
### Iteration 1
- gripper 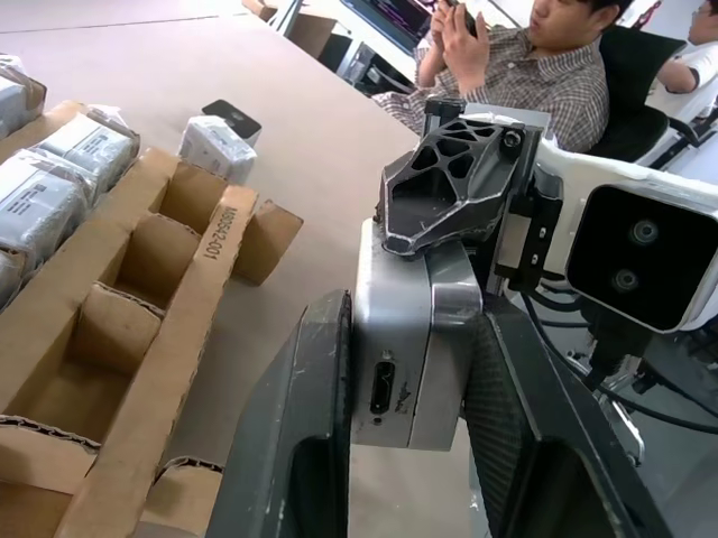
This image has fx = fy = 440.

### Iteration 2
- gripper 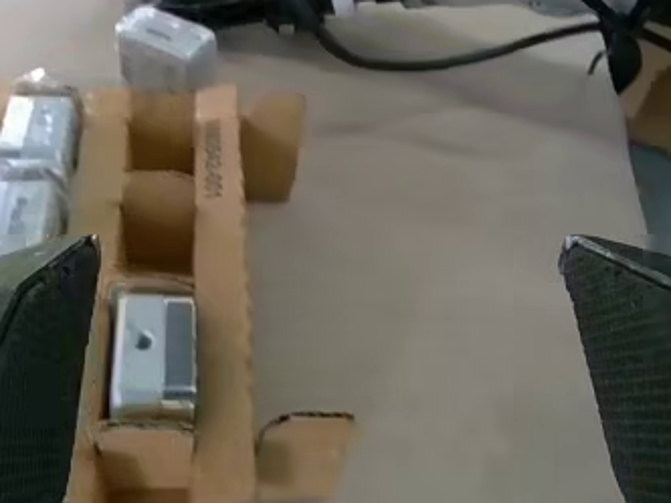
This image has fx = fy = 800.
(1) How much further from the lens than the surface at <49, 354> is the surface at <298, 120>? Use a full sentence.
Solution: With the surface at <49, 354> set to zero depth, the surface at <298, 120> sits at 231 mm.
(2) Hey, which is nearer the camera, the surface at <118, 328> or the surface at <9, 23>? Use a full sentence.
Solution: The nearer to the camera, of the surface at <118, 328> and the surface at <9, 23>, is the surface at <118, 328>.
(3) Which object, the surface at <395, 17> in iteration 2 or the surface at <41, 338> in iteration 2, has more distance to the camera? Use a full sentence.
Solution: Of the pair the surface at <395, 17> in iteration 2 and the surface at <41, 338> in iteration 2, the one farther out is the surface at <395, 17> in iteration 2.
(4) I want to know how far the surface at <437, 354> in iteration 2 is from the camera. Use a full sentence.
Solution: The surface at <437, 354> in iteration 2 appears at a camera distance of 294 mm.
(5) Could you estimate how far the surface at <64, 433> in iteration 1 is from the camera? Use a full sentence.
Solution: The range from the camera to the surface at <64, 433> in iteration 1 is 113 mm.
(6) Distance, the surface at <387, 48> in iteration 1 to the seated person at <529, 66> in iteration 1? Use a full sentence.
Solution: The estimated distance from the seated person at <529, 66> in iteration 1 to the surface at <387, 48> in iteration 1 is 435 mm.
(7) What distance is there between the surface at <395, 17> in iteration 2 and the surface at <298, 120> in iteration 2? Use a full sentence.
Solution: Between the surface at <395, 17> in iteration 2 and the surface at <298, 120> in iteration 2, the distance is 163 mm.
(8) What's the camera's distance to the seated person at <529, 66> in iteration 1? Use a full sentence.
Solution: The depth of the seated person at <529, 66> in iteration 1 is 949 mm.
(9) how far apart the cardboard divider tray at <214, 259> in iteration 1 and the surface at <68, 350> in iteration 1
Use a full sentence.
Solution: From the cardboard divider tray at <214, 259> in iteration 1 to the surface at <68, 350> in iteration 1 it is 66 mm.
